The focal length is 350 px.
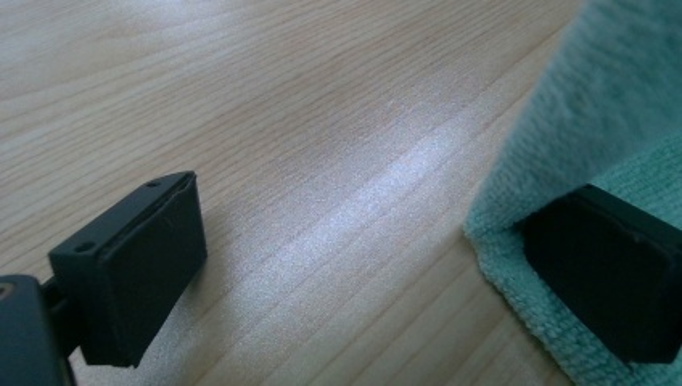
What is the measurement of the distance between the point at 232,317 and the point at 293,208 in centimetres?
3.4

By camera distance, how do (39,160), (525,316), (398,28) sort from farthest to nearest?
(398,28) → (39,160) → (525,316)

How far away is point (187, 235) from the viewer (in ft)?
0.262

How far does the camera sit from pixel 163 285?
72 millimetres

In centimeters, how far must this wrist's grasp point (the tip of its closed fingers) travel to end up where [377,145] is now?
1.7

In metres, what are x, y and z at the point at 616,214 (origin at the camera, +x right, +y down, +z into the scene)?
(0.052, 0.004, 0.066)

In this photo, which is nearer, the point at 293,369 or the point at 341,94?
the point at 293,369

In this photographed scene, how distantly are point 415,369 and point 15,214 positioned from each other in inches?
4.68

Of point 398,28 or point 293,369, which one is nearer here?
point 293,369

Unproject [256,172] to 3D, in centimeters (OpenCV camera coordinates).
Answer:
(-2.6, -0.6, 10.7)

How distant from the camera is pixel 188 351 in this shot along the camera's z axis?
0.087m

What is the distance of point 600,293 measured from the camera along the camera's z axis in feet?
0.224

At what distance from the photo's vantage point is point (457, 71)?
12.5 centimetres

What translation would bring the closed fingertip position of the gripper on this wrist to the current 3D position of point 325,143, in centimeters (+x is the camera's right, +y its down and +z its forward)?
(-1.5, -1.8, 0.0)

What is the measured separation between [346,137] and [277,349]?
0.065 metres

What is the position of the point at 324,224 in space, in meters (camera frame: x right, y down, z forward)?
(-0.005, 0.009, 0.101)

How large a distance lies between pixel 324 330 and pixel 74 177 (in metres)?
0.087

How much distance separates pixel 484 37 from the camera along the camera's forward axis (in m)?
0.132

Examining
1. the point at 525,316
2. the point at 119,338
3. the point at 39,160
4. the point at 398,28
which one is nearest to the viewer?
the point at 119,338

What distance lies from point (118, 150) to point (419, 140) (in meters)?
0.095

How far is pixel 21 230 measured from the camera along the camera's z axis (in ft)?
0.321

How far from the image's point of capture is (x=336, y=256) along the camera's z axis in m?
0.097

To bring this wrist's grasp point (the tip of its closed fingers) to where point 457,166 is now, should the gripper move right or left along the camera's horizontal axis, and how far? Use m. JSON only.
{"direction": "right", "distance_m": 0.027}

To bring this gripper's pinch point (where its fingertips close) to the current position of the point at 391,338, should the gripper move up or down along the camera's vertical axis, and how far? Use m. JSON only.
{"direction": "down", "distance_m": 0.035}

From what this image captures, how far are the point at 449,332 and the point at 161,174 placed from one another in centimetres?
9.4

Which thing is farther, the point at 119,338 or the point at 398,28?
the point at 398,28

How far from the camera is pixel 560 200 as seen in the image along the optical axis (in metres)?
0.076
